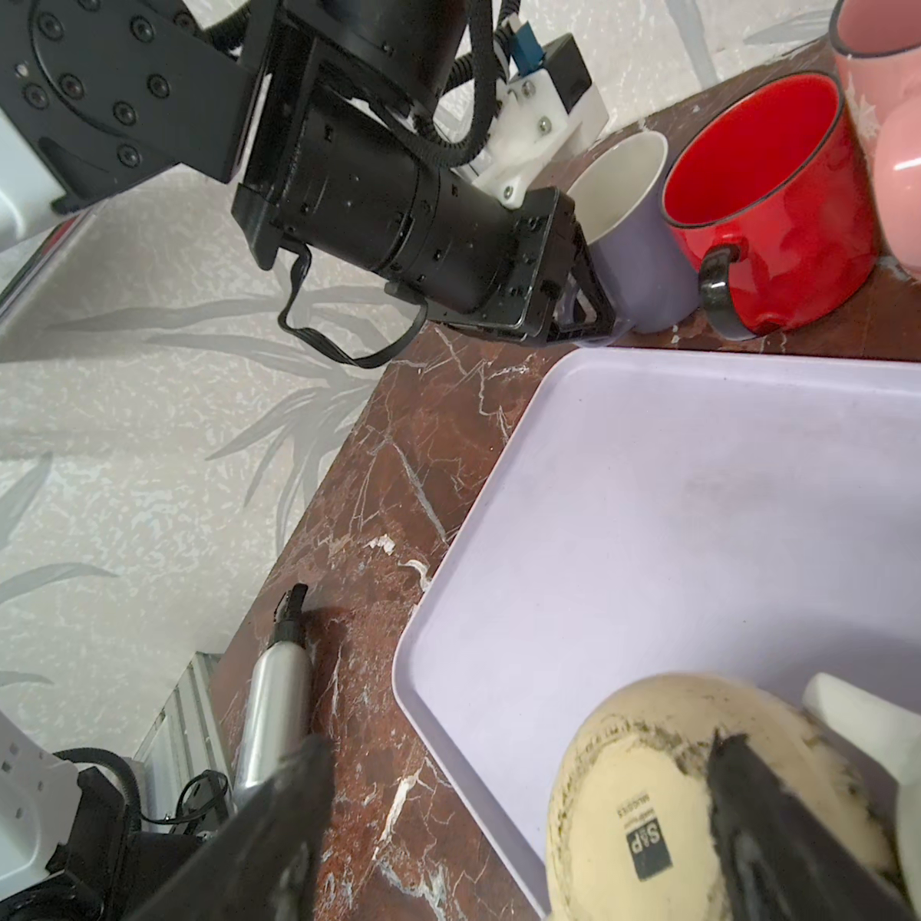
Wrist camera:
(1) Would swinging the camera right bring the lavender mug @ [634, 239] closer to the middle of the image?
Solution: yes
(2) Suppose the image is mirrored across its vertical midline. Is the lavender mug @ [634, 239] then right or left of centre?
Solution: left
